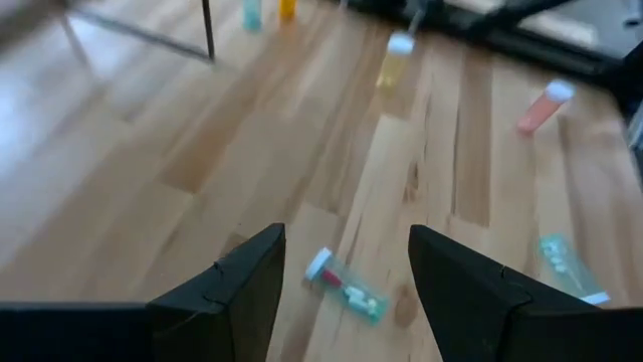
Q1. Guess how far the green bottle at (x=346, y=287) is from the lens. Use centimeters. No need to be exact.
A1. 25 centimeters

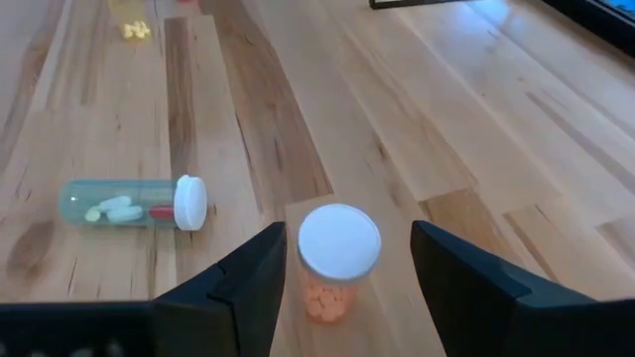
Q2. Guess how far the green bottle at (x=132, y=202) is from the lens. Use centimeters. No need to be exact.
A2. 17 centimeters

